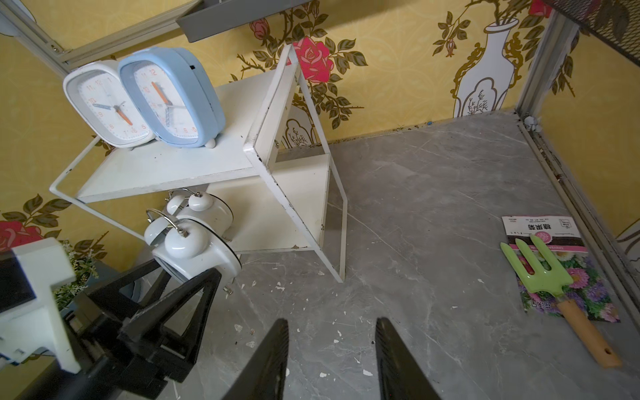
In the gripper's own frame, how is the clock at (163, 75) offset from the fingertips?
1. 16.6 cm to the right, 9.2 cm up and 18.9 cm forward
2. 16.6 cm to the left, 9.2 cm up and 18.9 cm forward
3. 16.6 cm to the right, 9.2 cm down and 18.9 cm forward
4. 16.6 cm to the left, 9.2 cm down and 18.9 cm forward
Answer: 2
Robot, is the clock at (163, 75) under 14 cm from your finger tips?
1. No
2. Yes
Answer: 1
